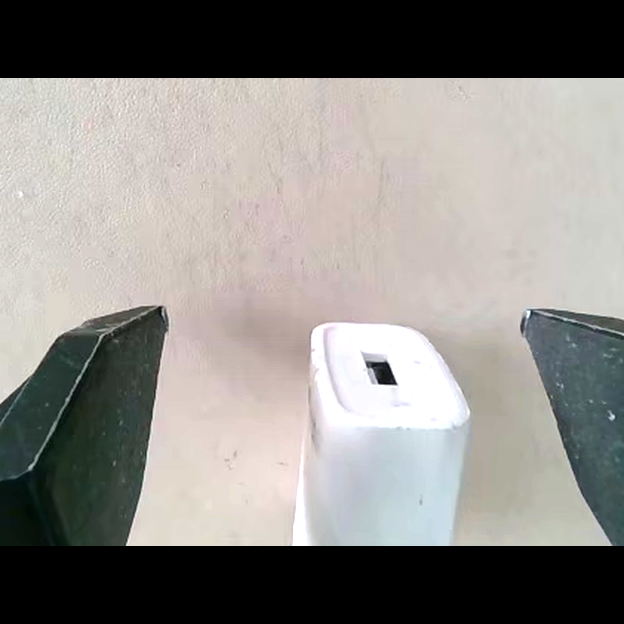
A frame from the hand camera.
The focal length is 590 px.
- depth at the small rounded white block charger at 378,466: 9.2 centimeters
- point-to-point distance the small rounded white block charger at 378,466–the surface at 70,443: 4.7 centimeters
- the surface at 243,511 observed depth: 14.1 centimeters
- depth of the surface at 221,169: 11.0 centimeters
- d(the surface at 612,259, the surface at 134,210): 10.0 centimeters
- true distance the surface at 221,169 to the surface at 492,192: 5.4 centimeters
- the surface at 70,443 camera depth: 6.5 centimeters
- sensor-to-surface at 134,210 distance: 11.2 centimeters
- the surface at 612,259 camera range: 12.5 centimeters
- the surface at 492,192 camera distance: 11.7 centimeters
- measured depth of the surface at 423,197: 11.6 centimeters
